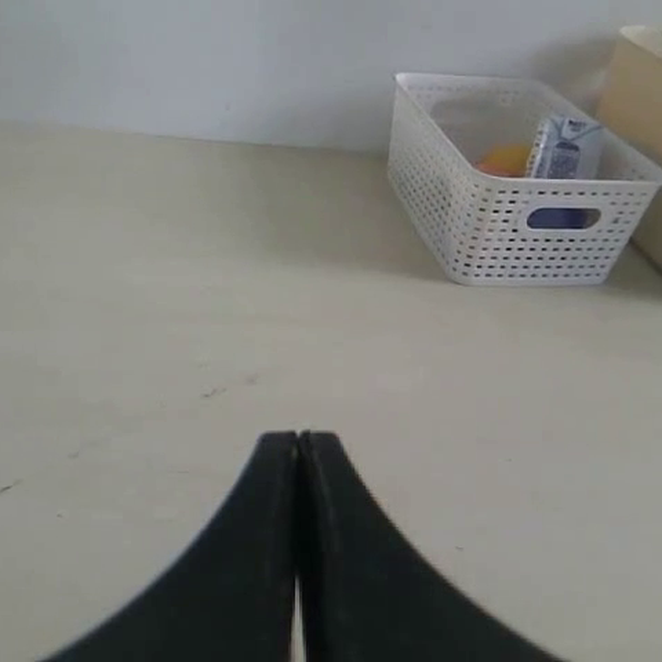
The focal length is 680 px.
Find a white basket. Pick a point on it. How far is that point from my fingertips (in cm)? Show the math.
Where the fingertips would meet: at (306, 481), depth ≈ 12.0 cm
White basket: at (469, 214), depth ≈ 46.1 cm
Ahead = object depth − fingertip depth = 46.1 − 12.0 = 34.1 cm
Right of the fingertips ≈ 11.6 cm
Down from the fingertips ≈ -9.0 cm
Total distance = √(ahead² + right² + down²) = √(34.1² + 11.6² + (-9.0)²) = 37.1 cm
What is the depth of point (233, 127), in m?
0.657
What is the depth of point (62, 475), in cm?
32.1
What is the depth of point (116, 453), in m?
0.334
